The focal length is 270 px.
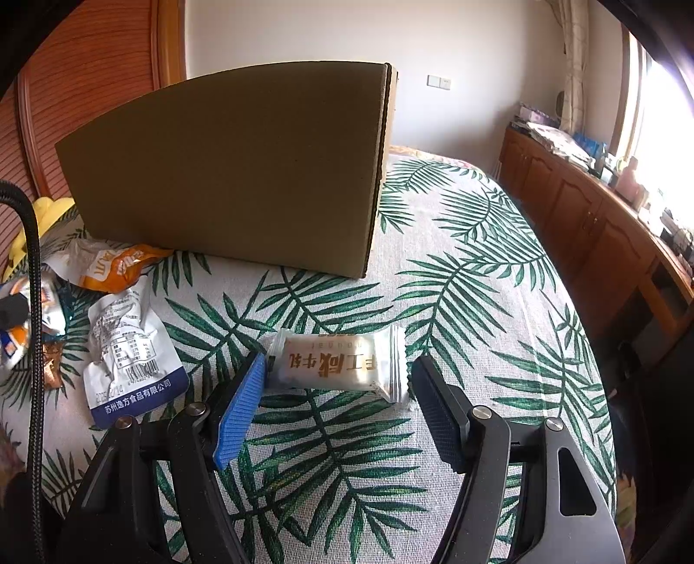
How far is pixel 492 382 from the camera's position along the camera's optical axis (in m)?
0.117

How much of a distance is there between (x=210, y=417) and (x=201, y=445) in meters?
0.012

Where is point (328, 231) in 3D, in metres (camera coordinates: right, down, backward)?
(-0.006, -0.030, -0.142)

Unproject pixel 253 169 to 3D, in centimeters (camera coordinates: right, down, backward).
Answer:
(-4.4, -6.0, -12.0)

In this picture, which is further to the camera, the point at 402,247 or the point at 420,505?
the point at 402,247

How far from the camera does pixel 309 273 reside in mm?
169

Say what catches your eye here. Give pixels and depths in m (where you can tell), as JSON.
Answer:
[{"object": "small white nougat packet", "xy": [338, 362], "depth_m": 0.100}, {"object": "bedspread", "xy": [456, 282], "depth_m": 0.168}, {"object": "wooden cabinet", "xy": [586, 226]}]

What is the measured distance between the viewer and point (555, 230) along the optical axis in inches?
41.74

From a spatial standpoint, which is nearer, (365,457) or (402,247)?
(365,457)

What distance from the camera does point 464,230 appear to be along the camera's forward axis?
8.47 inches

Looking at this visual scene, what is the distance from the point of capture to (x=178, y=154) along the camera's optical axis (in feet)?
0.382

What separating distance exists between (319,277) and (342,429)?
0.306 feet

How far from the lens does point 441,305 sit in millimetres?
153

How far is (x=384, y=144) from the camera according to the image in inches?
4.11

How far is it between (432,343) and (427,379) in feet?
0.148

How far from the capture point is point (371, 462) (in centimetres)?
9.2

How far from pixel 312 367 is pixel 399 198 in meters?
0.201

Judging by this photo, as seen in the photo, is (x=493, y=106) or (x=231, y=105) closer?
(x=231, y=105)
